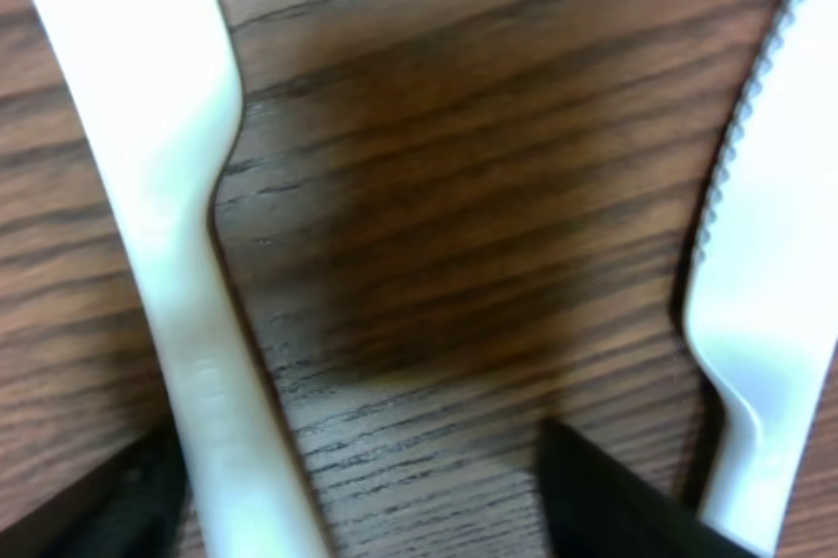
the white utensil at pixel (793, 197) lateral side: right
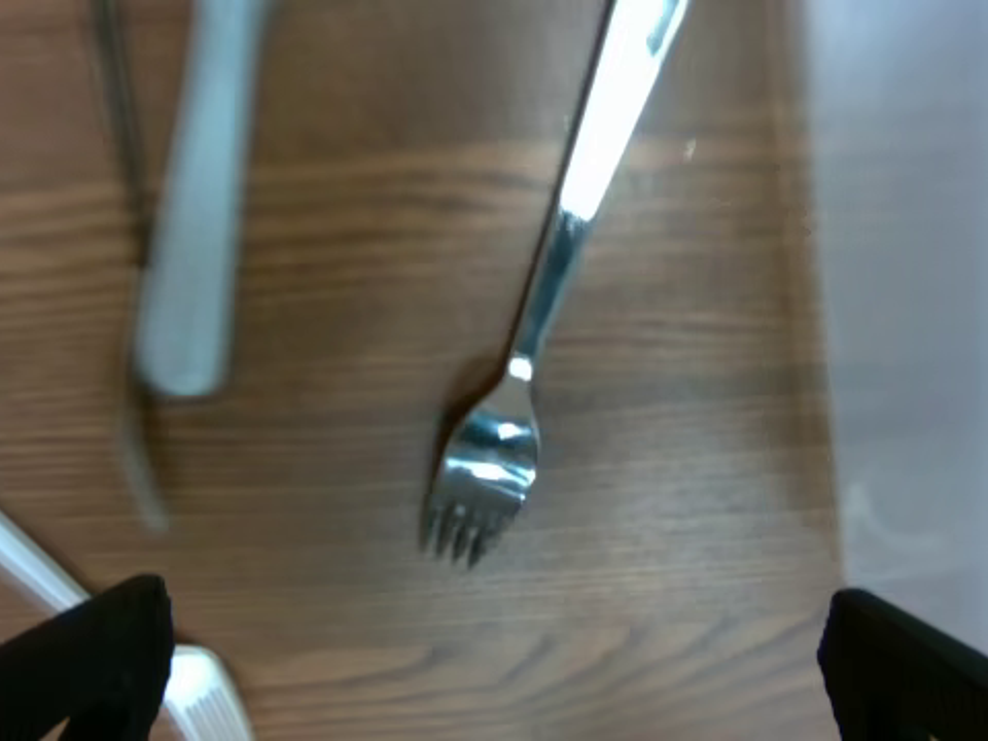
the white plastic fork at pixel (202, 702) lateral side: left
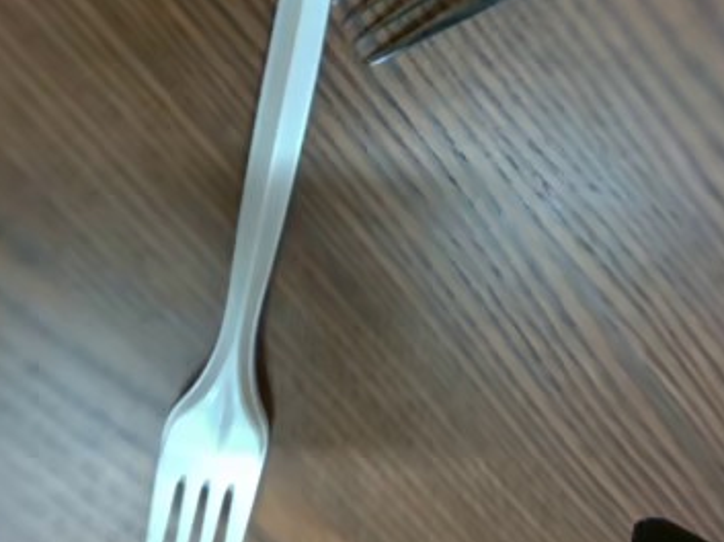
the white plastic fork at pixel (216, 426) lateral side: left
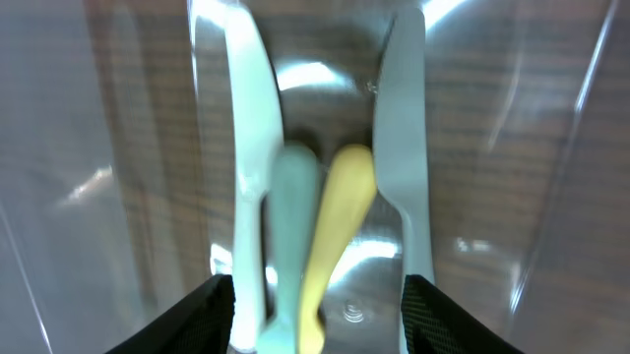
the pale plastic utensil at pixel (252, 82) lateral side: left
